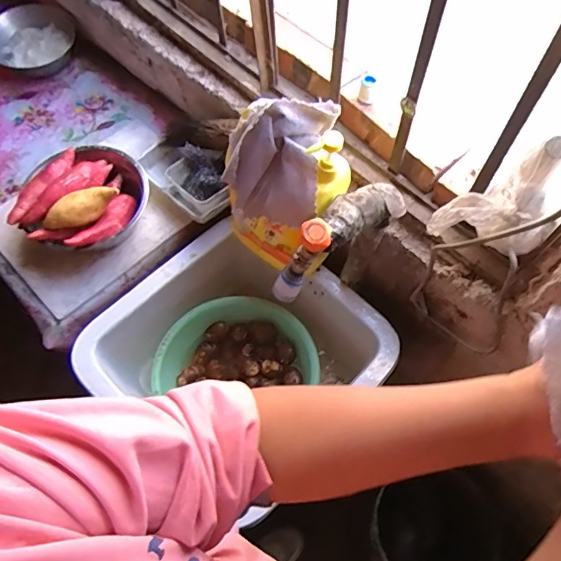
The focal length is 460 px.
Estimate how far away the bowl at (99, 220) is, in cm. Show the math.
Edges: (17, 197), (147, 197)
Actual size: about 24.7 cm
Size in the image = 147 - 17 = 130 px
Depth = focal length * actual size / size in the image = 460 * 24.7 / 130 = 87.4 cm
